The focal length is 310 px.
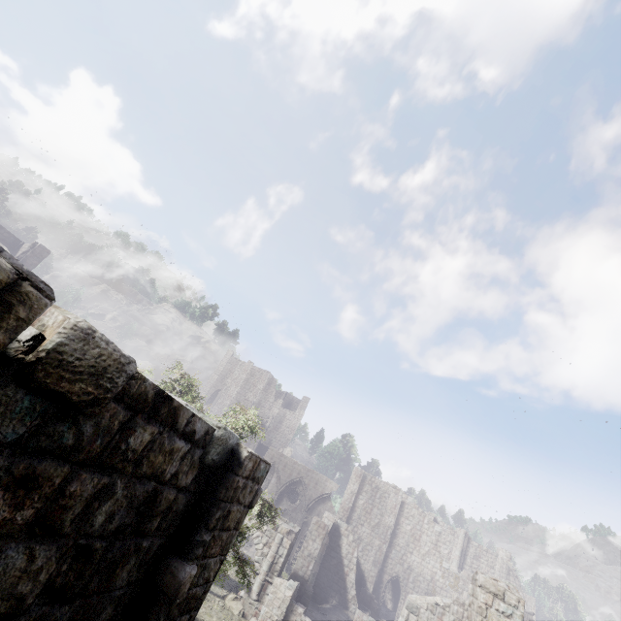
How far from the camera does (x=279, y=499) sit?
128 feet

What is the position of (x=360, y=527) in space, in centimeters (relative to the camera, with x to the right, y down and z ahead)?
(584, 2536, 3631)

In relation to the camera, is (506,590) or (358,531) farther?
(358,531)

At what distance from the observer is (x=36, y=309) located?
1458mm

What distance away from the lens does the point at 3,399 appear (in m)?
1.73

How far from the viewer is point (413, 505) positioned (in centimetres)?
3662

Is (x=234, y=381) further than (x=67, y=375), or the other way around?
(x=234, y=381)

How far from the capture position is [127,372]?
2.35m

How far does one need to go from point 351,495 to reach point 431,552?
989 cm

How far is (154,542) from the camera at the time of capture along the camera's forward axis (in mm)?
3420

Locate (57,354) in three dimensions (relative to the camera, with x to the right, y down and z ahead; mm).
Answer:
(-1516, 265, 1862)

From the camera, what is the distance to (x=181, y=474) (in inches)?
138

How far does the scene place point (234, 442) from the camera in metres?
4.30

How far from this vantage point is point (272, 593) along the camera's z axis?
18703 millimetres

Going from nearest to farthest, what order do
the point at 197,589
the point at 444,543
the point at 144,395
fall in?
the point at 144,395 → the point at 197,589 → the point at 444,543

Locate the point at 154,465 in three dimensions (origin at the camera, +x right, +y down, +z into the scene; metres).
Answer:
(-1.52, 1.51, 3.04)

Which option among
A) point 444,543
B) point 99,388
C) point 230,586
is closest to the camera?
point 99,388

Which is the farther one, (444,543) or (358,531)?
(444,543)

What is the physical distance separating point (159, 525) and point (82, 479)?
1516 millimetres

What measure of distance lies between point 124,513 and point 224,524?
1.81 meters

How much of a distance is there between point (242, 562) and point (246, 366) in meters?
57.3

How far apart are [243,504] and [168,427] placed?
7.73 ft

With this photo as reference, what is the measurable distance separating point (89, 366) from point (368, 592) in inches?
1486
